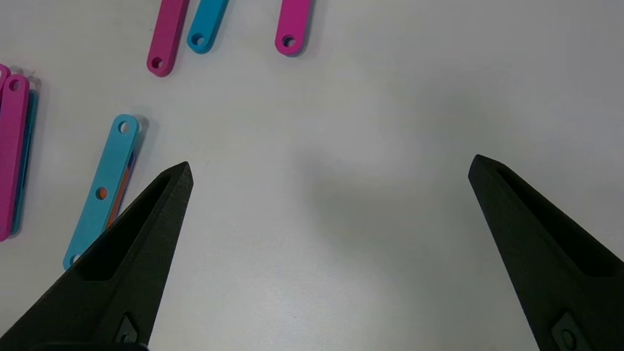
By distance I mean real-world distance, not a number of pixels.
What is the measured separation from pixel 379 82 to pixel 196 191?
149 millimetres

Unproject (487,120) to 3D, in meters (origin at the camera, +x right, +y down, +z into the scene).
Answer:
(0.115, -0.036, 0.239)

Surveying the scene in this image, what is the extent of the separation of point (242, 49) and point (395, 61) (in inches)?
4.37

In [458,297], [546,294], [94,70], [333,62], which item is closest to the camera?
[546,294]

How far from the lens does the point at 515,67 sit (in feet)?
0.798

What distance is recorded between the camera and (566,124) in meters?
0.233

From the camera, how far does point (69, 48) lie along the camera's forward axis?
28.8cm

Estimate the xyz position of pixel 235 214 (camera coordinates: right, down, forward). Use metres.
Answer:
(-0.053, 0.027, 0.249)

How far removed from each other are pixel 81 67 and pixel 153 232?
0.263 meters

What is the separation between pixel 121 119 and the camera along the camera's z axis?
25.8 centimetres

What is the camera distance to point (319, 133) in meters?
0.251

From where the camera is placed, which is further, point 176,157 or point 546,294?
point 176,157

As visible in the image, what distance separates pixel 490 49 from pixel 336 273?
18.2 cm

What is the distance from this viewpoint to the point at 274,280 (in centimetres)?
23.8

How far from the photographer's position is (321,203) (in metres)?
0.243

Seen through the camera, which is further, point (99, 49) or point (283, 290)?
point (99, 49)

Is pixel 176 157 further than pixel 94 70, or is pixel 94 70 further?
pixel 94 70

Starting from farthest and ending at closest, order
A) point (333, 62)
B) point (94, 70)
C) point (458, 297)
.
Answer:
point (94, 70), point (333, 62), point (458, 297)

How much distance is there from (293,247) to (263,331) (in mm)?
58

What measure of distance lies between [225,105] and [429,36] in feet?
0.495

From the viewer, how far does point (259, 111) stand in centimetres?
25.9

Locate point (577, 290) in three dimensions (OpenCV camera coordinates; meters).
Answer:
(0.053, 0.023, 0.073)

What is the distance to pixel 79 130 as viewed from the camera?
0.902ft
